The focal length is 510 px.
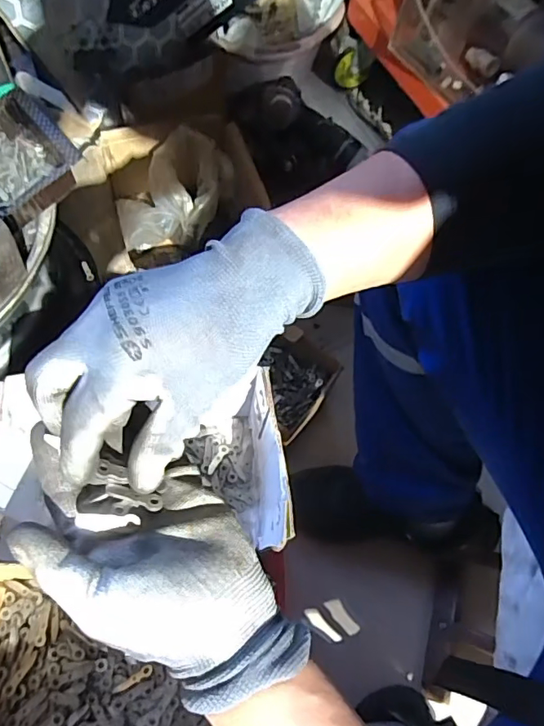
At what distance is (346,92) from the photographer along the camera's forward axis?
3.794ft

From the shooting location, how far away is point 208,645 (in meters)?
0.217

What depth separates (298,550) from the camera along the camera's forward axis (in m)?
0.697

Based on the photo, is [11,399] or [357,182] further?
[11,399]

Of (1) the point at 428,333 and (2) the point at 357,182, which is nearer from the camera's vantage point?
(2) the point at 357,182

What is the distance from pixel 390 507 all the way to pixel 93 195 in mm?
584

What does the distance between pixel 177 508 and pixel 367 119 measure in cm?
105.1

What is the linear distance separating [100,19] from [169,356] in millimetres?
732

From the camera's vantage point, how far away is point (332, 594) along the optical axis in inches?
26.66

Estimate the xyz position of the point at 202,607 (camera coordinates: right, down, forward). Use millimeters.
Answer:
(-32, 113, 221)

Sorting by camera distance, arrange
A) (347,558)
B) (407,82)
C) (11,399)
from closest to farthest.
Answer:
(11,399) < (347,558) < (407,82)

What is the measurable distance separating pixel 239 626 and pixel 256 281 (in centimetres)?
16.4

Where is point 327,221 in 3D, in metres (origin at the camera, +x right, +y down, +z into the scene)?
(0.026, -0.069, 0.276)

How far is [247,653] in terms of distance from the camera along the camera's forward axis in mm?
220

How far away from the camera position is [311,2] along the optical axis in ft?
3.393

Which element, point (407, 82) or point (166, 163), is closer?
point (166, 163)

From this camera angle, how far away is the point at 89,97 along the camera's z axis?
853 mm

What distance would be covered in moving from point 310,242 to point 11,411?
0.254 m

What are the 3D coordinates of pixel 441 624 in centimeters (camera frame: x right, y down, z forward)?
(22.0, 34.7, 66.0)

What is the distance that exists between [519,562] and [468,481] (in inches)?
4.02

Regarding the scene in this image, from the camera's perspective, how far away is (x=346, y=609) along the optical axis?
67.2 cm

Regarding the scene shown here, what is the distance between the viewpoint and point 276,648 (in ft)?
0.741

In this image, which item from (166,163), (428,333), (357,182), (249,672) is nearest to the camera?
(249,672)
